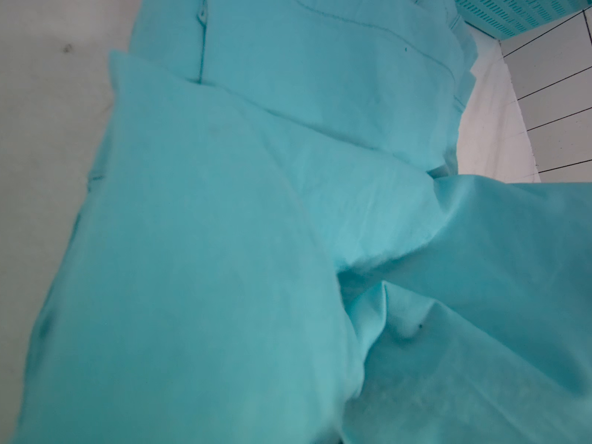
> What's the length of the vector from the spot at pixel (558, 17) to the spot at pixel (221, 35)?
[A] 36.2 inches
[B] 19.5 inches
B
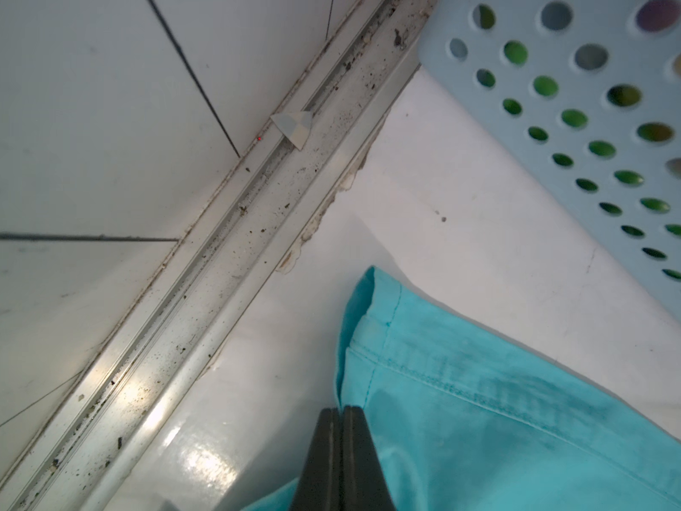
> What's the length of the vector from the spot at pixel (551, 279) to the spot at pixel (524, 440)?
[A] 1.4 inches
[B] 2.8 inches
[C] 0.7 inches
B
